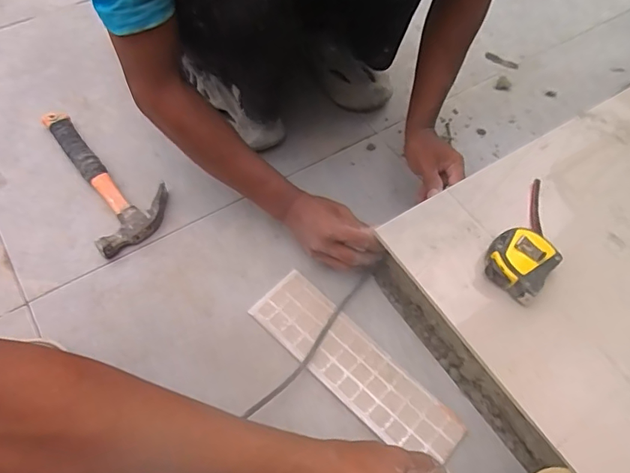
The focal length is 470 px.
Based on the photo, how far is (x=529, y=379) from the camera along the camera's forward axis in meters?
0.518

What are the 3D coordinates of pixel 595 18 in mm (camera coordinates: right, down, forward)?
(586, -457, 1046)

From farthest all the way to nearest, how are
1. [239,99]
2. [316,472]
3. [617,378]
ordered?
[239,99], [617,378], [316,472]

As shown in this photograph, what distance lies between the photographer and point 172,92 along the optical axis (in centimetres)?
52.7

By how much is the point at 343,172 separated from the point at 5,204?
0.517 m

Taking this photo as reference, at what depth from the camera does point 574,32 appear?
1.003 metres

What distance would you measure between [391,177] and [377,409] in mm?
362

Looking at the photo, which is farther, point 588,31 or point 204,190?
point 588,31

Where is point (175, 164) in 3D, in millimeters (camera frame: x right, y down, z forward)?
(-225, -115, 741)

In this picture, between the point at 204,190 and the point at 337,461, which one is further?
the point at 204,190

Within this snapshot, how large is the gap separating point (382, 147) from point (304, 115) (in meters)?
0.141

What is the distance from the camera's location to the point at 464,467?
539mm

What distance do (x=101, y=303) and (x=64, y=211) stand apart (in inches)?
6.38

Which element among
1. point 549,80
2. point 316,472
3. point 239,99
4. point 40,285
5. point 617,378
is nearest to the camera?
point 316,472

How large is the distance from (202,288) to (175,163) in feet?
0.749

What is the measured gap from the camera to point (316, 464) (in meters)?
0.326

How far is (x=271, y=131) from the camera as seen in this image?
0.730m

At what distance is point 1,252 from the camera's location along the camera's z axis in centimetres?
62.8

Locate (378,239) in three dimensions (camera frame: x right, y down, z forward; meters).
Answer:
(0.078, 0.004, 0.594)

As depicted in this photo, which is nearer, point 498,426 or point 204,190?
point 498,426

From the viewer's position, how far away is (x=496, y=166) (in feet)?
2.147

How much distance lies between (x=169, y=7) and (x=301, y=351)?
42.2 centimetres

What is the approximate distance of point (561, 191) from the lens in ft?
2.098
